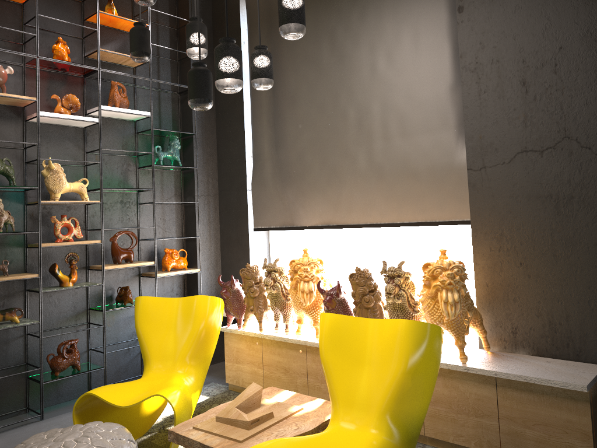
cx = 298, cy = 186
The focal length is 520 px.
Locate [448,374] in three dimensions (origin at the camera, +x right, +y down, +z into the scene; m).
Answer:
(0.87, 1.09, 2.98)

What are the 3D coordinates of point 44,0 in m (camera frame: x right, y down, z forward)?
(-2.13, -1.57, 4.33)

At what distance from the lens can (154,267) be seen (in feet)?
16.1

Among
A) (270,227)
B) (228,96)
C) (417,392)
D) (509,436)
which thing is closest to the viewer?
(417,392)

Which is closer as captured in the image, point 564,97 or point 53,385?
point 564,97

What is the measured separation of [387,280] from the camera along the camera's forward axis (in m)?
3.22

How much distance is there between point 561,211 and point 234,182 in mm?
3095

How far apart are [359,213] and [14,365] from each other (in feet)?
9.54

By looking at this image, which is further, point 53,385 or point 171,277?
point 171,277

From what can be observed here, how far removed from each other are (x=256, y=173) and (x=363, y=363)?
8.85ft

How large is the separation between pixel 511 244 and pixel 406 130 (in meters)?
1.18

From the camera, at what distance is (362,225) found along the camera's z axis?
4.14 metres

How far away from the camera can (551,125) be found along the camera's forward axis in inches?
118

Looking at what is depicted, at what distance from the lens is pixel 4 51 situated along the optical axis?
3.81m

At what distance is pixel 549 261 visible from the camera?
300 cm

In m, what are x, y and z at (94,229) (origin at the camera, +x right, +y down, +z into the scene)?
(-1.73, 0.36, 4.37)

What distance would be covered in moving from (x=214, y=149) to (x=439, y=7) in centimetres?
265

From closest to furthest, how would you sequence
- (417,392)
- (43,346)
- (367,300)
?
1. (417,392)
2. (367,300)
3. (43,346)

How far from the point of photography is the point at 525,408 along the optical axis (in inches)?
106

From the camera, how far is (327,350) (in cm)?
264

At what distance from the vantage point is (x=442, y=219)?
3.68 meters

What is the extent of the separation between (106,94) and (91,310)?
192 cm

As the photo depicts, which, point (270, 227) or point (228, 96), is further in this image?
point (228, 96)
